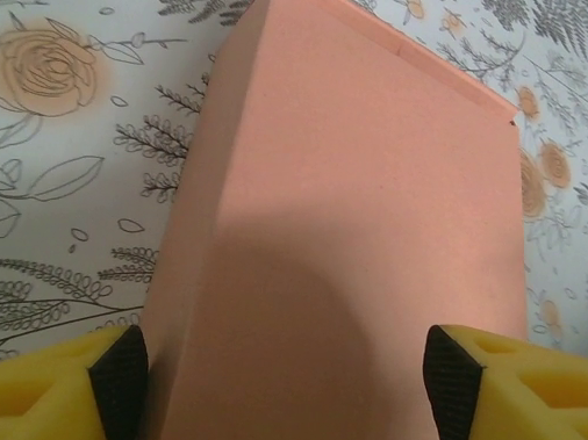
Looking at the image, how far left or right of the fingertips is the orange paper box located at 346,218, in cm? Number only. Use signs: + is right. 1.5
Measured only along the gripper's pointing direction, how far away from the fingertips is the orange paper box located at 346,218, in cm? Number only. 2.7
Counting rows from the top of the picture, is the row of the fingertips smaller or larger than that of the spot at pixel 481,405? smaller
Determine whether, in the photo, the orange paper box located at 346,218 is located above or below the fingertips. above
